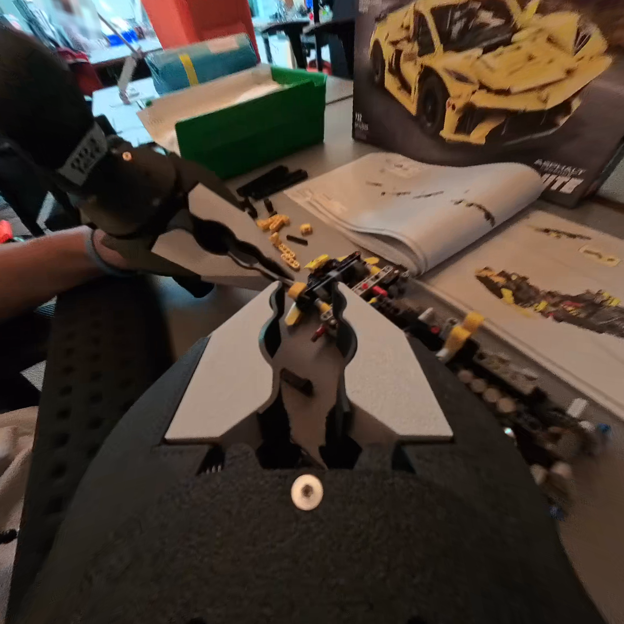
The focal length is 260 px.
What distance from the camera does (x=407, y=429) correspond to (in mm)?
64

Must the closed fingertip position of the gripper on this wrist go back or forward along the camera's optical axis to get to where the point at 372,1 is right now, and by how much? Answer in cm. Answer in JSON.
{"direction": "forward", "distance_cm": 21.3}

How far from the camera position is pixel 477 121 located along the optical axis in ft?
1.10

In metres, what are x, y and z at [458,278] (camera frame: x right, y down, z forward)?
(0.144, -0.033, 0.258)

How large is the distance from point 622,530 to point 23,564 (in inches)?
12.76

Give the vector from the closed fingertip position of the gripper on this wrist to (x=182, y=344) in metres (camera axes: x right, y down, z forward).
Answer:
(-0.124, 0.046, 0.100)

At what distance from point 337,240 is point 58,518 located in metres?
0.33

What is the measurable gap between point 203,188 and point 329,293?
13.4 cm

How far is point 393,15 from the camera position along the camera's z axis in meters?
0.35

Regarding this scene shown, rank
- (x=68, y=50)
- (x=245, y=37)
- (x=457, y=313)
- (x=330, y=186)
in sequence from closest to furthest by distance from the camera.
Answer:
(x=457, y=313)
(x=330, y=186)
(x=245, y=37)
(x=68, y=50)

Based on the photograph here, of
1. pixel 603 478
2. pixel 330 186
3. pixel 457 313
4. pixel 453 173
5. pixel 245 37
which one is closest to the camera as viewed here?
pixel 603 478

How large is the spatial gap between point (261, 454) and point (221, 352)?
12.7 centimetres

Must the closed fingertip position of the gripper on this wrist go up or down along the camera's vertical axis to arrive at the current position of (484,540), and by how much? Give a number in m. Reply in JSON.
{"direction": "down", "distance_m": 0.053}

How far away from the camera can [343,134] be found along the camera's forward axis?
1.794ft

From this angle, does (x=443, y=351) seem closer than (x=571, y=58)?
Yes

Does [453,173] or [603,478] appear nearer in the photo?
[603,478]

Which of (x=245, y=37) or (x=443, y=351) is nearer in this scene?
(x=443, y=351)

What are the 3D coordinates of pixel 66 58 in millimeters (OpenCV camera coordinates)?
(-1931, -1987, 2056)

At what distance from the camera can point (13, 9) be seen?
2.22m

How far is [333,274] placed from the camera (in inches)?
9.78

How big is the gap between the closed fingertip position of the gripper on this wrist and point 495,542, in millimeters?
125

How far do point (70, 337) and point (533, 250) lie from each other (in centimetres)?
46.3

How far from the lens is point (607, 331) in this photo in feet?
0.68

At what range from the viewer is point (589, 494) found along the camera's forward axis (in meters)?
0.15

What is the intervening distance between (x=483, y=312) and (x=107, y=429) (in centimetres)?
31.1

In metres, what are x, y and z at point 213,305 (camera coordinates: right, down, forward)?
(-0.106, -0.006, 0.281)

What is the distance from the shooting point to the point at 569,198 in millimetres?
303
